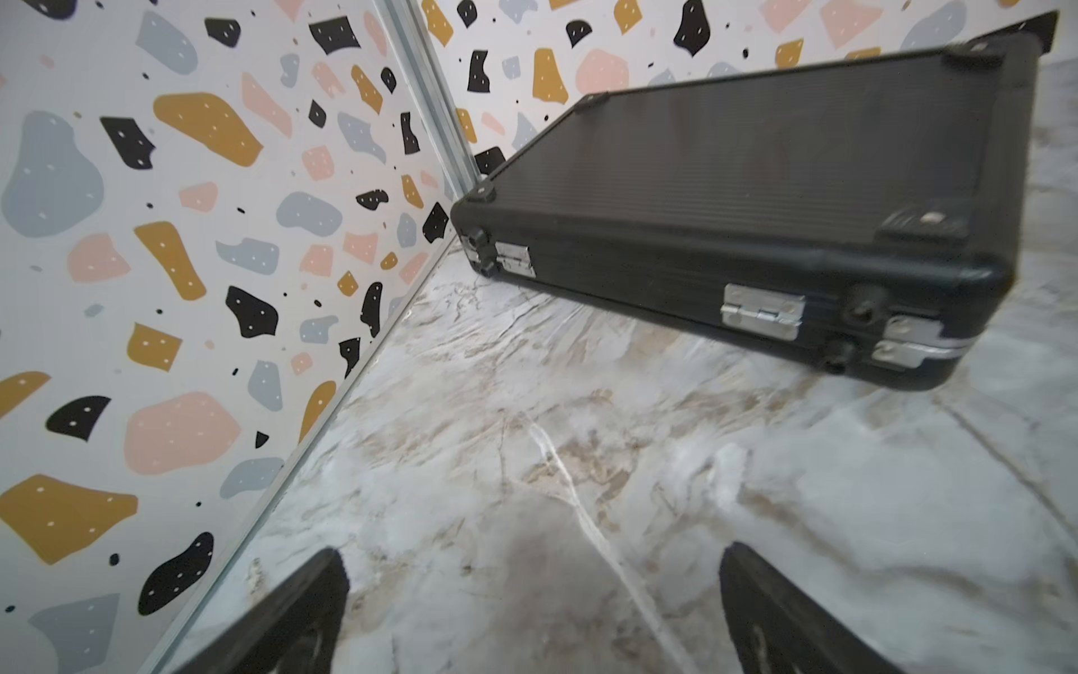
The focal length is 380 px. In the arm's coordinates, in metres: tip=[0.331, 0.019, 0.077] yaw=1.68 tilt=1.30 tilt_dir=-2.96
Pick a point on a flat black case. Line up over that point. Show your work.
Flat black case: at (758, 174)
Where the gripper would land: (585, 637)
Offset right in the picture ≈ 0.122 m
Offset up in the picture ≈ 0.168 m
Picture right, in the arm's axes = (cos(yaw), sin(yaw)) = (cos(1.68), sin(1.68)) = (-0.109, 0.994)
Picture up, in the arm's axes = (-sin(yaw), cos(yaw)) = (-0.994, -0.109)
Move = offset right * picture right + offset up * picture up = 0.122 * (-0.109, 0.994) + 0.168 * (-0.994, -0.109) = (-0.180, 0.103) m
Goal = tip + move = (0.331, 0.019) + (-0.180, 0.103) = (0.151, 0.122) m
Length of the move = sqrt((-0.180)^2 + 0.103^2) = 0.207 m
Already lined up (within 0.02 m)? 0.207 >= 0.02, so no
